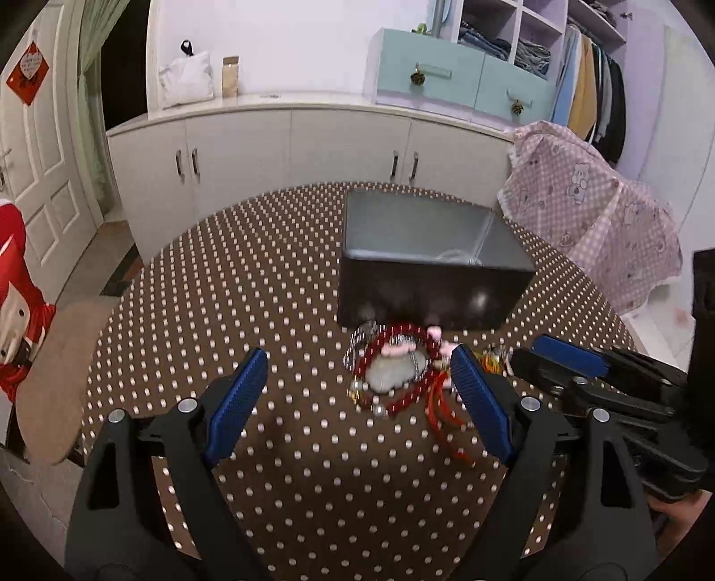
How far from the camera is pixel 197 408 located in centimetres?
6.6

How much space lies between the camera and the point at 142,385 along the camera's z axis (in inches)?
5.29

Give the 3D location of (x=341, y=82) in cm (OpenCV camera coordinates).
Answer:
(-7.8, -86.0, 100.9)

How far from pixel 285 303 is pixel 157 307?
11.4cm

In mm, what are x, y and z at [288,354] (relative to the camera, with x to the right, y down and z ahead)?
(-48, 52, 176)

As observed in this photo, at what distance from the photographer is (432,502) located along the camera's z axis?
11.0cm

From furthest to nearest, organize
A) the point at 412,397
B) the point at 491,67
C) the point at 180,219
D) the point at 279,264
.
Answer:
the point at 180,219
the point at 491,67
the point at 279,264
the point at 412,397

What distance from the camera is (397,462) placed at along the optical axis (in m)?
0.129

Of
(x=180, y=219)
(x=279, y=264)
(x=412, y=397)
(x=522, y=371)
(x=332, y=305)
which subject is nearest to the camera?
(x=522, y=371)

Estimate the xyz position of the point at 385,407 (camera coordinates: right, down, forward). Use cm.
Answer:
(1.6, 7.9, 15.3)

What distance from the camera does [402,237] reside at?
177 mm

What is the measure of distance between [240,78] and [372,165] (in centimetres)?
78.3

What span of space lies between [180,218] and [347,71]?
3.067ft

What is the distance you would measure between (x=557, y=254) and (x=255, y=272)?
382 mm

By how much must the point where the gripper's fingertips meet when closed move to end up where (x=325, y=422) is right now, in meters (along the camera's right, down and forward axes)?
(-0.020, 0.050, 0.015)

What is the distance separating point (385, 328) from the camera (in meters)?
0.182

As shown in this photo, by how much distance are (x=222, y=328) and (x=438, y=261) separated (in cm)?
15.7

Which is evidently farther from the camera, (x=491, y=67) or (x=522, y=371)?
(x=491, y=67)

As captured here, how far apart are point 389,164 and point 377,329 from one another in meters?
0.784

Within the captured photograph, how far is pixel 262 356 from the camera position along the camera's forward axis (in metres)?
0.107

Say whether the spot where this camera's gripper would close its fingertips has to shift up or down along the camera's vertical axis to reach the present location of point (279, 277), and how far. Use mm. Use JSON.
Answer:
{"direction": "up", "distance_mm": 34}

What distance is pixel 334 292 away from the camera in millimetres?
225

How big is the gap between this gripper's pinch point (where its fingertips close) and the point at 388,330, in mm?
52

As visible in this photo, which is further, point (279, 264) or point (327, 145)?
point (327, 145)

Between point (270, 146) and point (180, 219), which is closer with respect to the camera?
point (270, 146)

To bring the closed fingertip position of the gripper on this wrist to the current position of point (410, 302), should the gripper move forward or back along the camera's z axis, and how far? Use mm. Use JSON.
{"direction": "forward", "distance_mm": 51}

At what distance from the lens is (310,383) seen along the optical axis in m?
0.163
